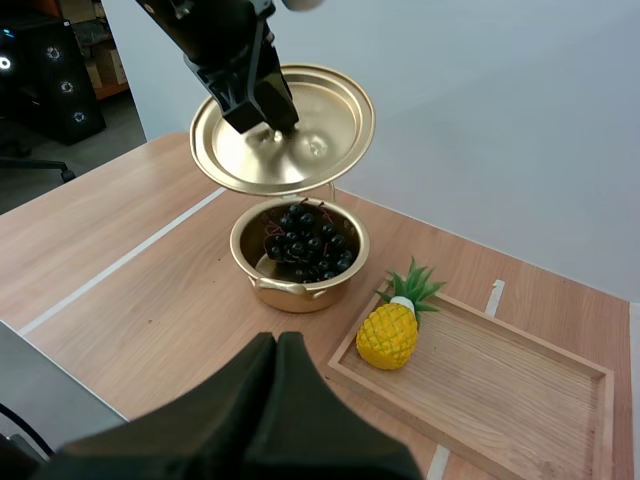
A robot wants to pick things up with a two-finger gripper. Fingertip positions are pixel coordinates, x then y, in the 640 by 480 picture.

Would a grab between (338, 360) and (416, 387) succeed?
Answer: No

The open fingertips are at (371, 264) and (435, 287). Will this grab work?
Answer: No

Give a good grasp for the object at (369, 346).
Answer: [[372, 308], [421, 326]]

